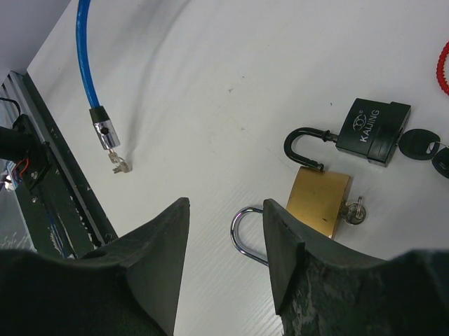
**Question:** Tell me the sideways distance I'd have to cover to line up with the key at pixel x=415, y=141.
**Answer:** right: 6.4 inches

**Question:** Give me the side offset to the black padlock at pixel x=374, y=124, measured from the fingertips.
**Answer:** right: 5.3 inches

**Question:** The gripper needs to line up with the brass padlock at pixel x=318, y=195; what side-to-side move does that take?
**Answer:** right: 3.5 inches

